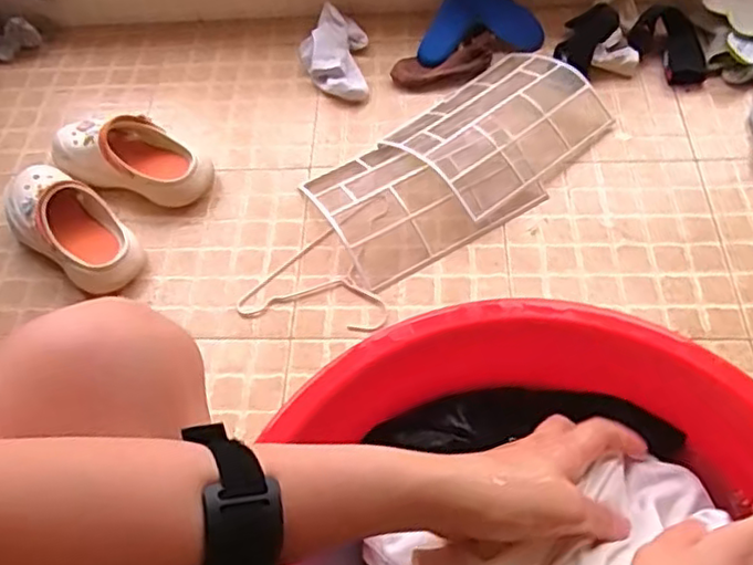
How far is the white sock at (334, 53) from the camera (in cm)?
125.8
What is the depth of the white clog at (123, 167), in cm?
111.4
